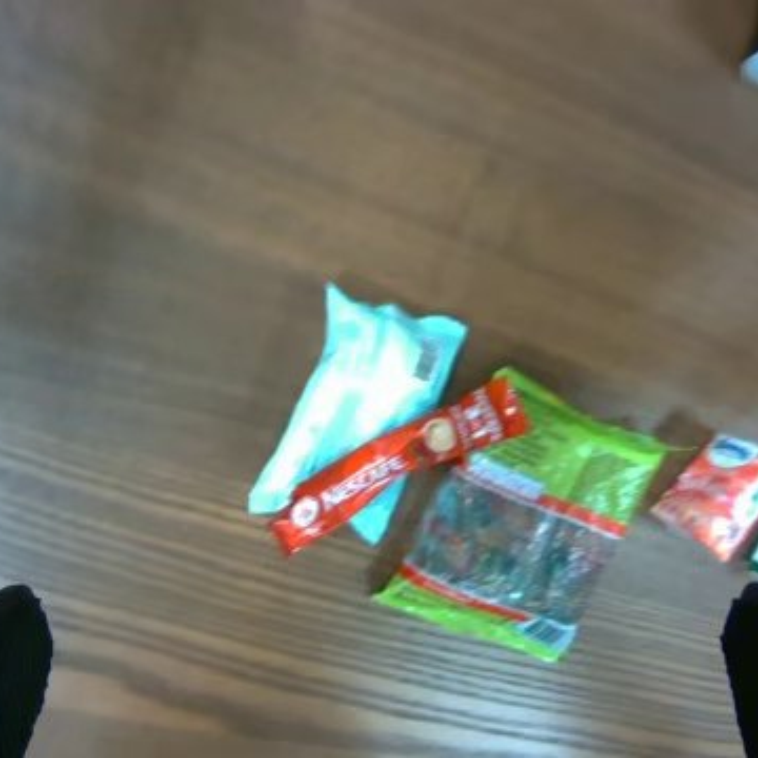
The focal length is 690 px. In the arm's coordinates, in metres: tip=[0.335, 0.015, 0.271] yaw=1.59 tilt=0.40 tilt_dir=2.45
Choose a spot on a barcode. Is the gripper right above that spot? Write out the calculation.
Barcode: pixel (550, 632)
Going straight down, the gripper lands at: (246, 360)
Gap right in the picture ~ 0.183 m
Gap up in the picture ~ -0.178 m
Picture right, in the arm's axes = (cos(yaw), sin(yaw)) = (cos(1.59), sin(1.59)) = (-0.019, 1.000)
Picture up, in the arm's axes = (-sin(yaw), cos(yaw)) = (-1.000, -0.019)
Move = gap right * picture right + gap up * picture up = 0.183 * (-0.019, 1.000) + (-0.178) * (-1.000, -0.019) = (0.175, 0.186) m
New position = tip + move = (0.335, 0.015) + (0.175, 0.186) = (0.510, 0.201) m
Distance to move = sqrt(0.175**2 + 0.186**2) = 0.255 m
Lined up (within 0.02 m)? 0.255 >= 0.02, so no
